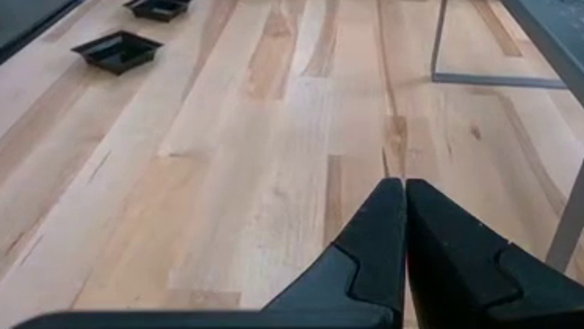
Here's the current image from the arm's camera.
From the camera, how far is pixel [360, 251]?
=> Approx. 7.3 cm.
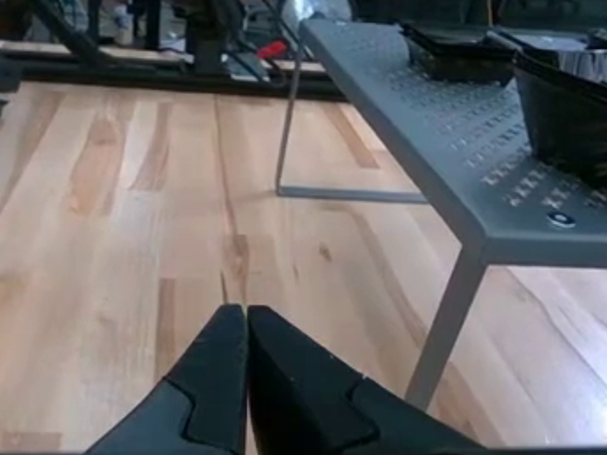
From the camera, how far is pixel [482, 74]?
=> Approx. 35.0 cm.
